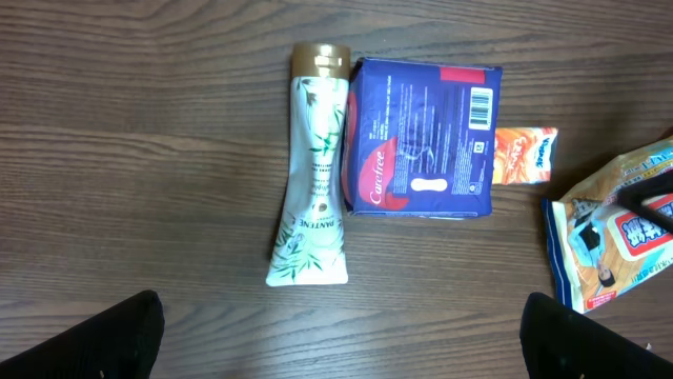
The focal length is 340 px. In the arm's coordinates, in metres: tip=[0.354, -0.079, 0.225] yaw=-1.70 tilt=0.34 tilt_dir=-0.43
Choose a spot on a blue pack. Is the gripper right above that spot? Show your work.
Blue pack: at (416, 167)
Where the gripper would land: (311, 201)
Gap right in the image ≈ 0.082 m
Gap up in the image ≈ 0.030 m
Image right, in the arm's axes = (cos(yaw), sin(yaw)) = (cos(-1.70), sin(-1.70)) = (-0.129, -0.992)
Image up, in the arm's axes = (-sin(yaw), cos(yaw)) = (0.992, -0.129)
Move = gap right * image right + gap up * image up = 0.082 * (-0.129, -0.992) + 0.030 * (0.992, -0.129) = (0.019, -0.085) m
Target = tip + move = (0.354, -0.079) + (0.019, -0.085) = (0.373, -0.164) m
Length of the move = sqrt(0.019^2 + (-0.085)^2) = 0.087 m
Lined up (within 0.02 m)? 0.087 >= 0.02, so no
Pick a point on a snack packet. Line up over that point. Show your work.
Snack packet: at (611, 248)
Where the gripper would land: (311, 201)
Gap right in the image ≈ 0.290 m
Gap up in the image ≈ -0.050 m
Image right, in the arm's axes = (cos(yaw), sin(yaw)) = (cos(-1.70), sin(-1.70)) = (-0.129, -0.992)
Image up, in the arm's axes = (-sin(yaw), cos(yaw)) = (0.992, -0.129)
Move = gap right * image right + gap up * image up = 0.290 * (-0.129, -0.992) + (-0.050) * (0.992, -0.129) = (-0.087, -0.281) m
Target = tip + move = (0.354, -0.079) + (-0.087, -0.281) = (0.267, -0.360) m
Length of the move = sqrt((-0.087)^2 + (-0.281)^2) = 0.294 m
Lined up before moving (within 0.02 m)? 0.294 >= 0.02, so no
